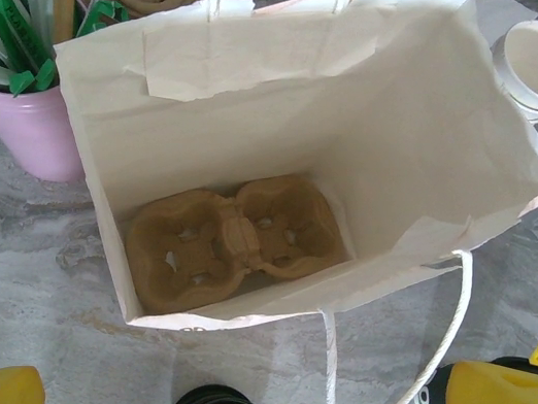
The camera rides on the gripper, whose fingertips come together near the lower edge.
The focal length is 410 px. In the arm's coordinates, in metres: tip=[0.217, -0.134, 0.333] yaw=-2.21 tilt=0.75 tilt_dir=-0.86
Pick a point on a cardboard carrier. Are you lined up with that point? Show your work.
Cardboard carrier: at (232, 239)
Spot straight below the gripper: (175, 359)
Gap right in the image ≈ 0.043 m
Gap up in the image ≈ 0.105 m
Image right, in the arm's axes = (cos(yaw), sin(yaw)) = (cos(-2.21), sin(-2.21)) = (-0.597, -0.803)
Image up, in the arm's axes = (-sin(yaw), cos(yaw)) = (0.803, -0.597)
Move = gap right * image right + gap up * image up = 0.043 * (-0.597, -0.803) + 0.105 * (0.803, -0.597) = (0.059, -0.097) m
Target = tip + move = (0.217, -0.134) + (0.059, -0.097) = (0.276, -0.231) m
Distance to move = sqrt(0.059^2 + (-0.097)^2) = 0.114 m
Lined up (within 0.02 m)? 0.114 >= 0.02, so no
